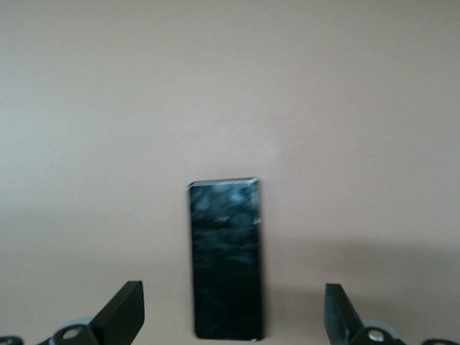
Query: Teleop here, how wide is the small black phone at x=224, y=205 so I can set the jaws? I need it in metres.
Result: 0.071 m.
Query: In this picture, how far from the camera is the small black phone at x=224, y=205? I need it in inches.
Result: 12.4 in.
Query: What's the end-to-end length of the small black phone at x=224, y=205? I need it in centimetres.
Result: 15.9 cm.
